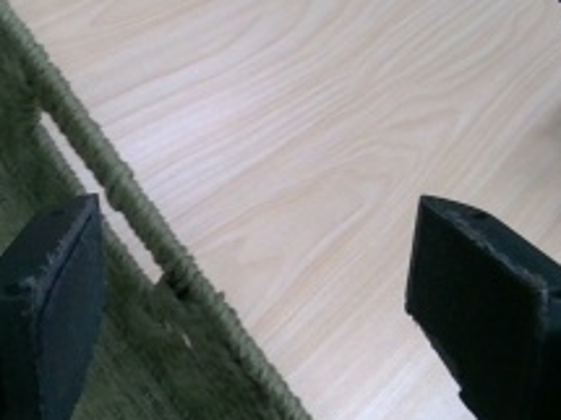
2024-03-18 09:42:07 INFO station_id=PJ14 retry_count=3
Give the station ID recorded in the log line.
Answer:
The station ID is PJ14.
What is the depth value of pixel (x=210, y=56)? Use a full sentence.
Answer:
Pixel (x=210, y=56) lies at roughly 36.2 cm from the camera.
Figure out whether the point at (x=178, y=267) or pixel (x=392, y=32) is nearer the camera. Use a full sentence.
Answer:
Out of pixel (x=392, y=32) and the point at (x=178, y=267), closest to the camera is the point at (x=178, y=267).
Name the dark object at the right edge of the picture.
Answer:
A gripper finger
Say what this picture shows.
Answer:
A close view from a gripper shows its two dark fingers over a pale wood-grain surface, with a green fabric-like item with a corded edge on the left.
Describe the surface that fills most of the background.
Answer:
It is a light surface with a pale wood-grain pattern.
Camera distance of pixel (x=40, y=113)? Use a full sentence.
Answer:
Measured from the camera, pixel (x=40, y=113) is 20.9 cm away.
